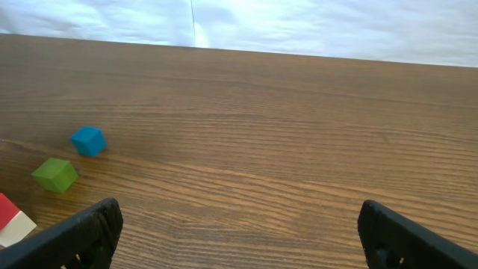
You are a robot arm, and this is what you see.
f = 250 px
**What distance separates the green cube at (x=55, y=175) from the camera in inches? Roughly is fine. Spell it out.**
ten inches

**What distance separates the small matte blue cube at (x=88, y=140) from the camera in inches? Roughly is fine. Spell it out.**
twelve inches

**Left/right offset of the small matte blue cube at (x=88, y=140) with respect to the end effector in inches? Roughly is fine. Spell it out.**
seven inches left

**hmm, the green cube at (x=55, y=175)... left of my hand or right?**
left

